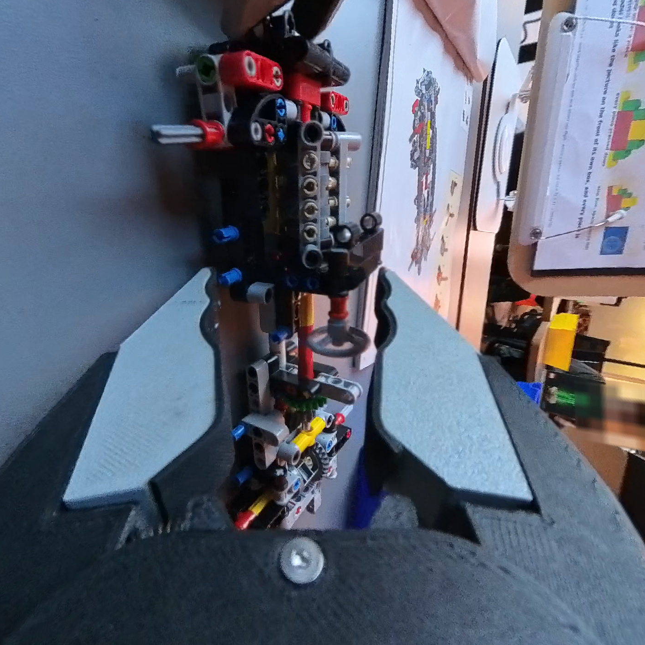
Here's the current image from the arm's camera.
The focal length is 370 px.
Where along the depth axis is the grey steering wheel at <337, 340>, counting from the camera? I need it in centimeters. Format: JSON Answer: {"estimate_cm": 14.8}
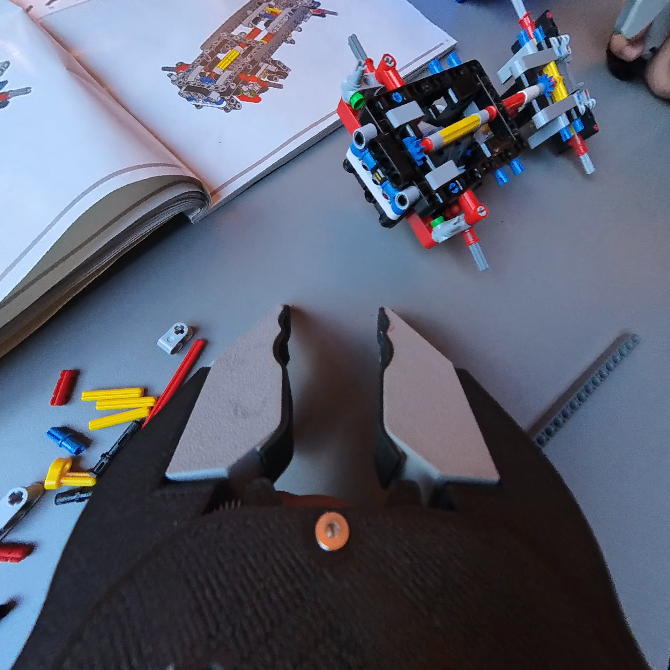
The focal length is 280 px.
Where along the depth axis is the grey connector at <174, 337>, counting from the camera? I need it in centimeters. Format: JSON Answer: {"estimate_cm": 13.3}
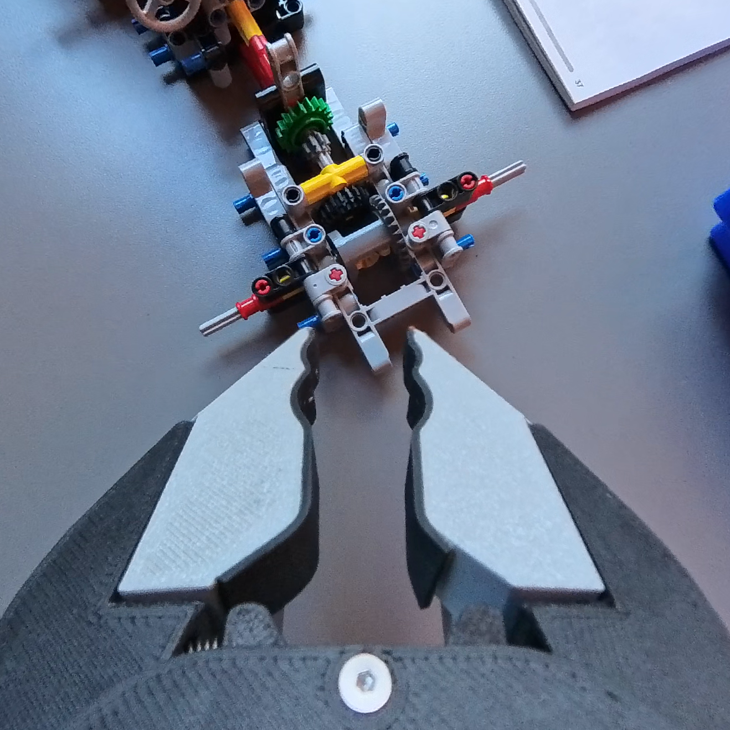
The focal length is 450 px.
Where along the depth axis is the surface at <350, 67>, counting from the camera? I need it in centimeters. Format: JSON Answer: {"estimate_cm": 19.3}
